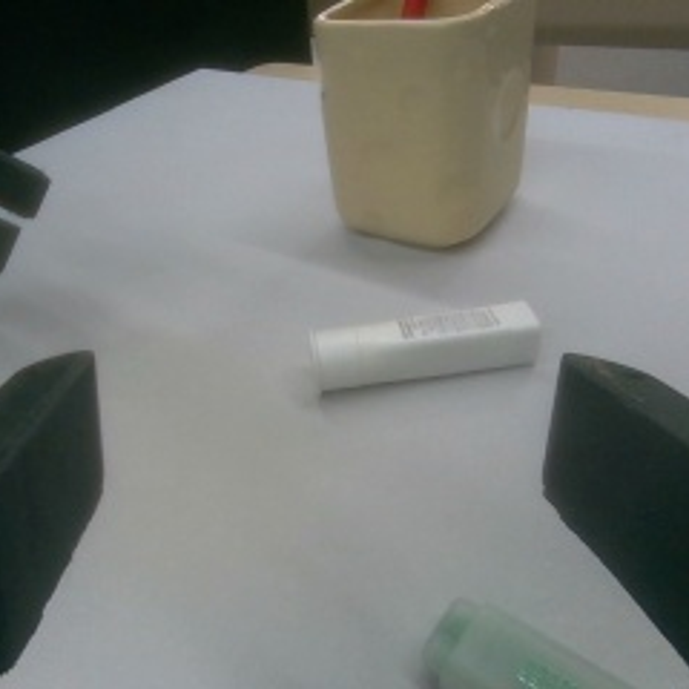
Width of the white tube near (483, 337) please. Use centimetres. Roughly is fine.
2 centimetres
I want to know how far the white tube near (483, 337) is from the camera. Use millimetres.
240 millimetres
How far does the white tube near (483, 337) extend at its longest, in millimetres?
86 millimetres
